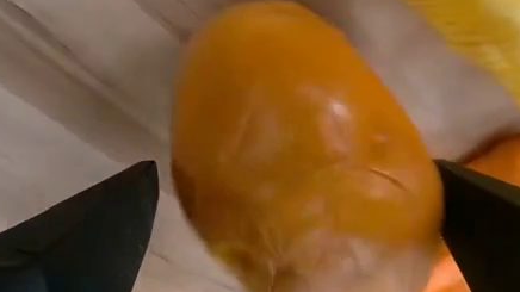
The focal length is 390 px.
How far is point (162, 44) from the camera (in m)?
0.118
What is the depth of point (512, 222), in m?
0.075
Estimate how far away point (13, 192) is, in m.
0.129
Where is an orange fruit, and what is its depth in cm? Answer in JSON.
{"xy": [304, 163], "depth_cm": 8.1}
